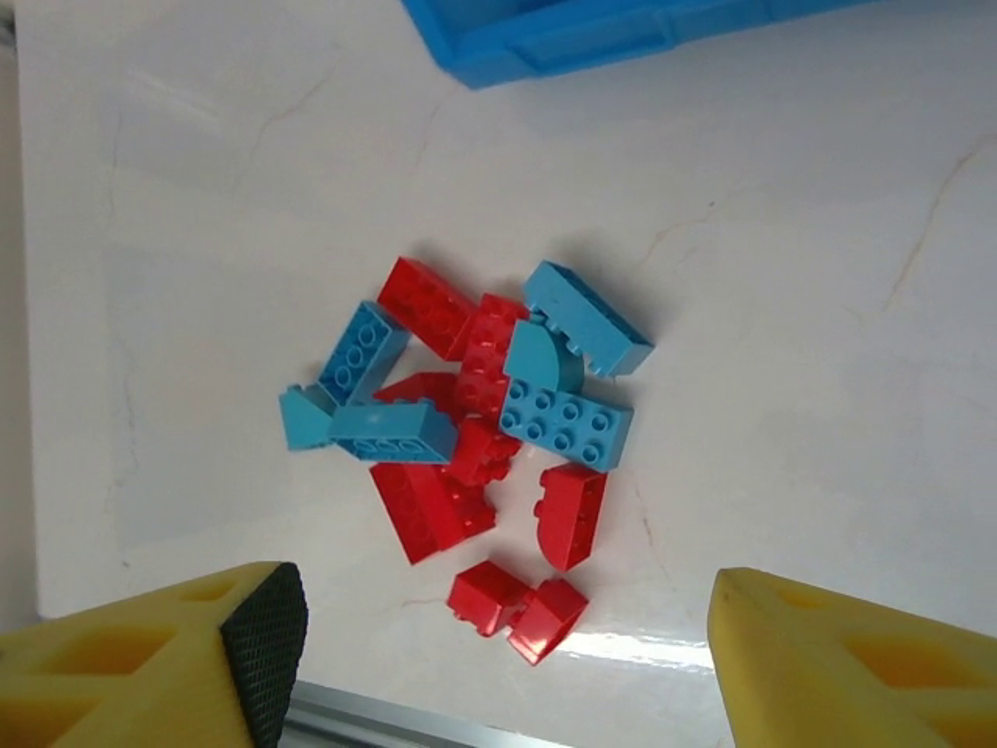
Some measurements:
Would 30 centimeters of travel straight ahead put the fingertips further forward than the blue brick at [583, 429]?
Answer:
Yes.
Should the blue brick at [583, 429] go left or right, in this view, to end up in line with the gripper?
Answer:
left
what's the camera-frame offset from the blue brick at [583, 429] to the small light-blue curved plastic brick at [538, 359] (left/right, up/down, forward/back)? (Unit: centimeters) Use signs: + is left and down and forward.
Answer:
[2.2, -3.5, 0.1]
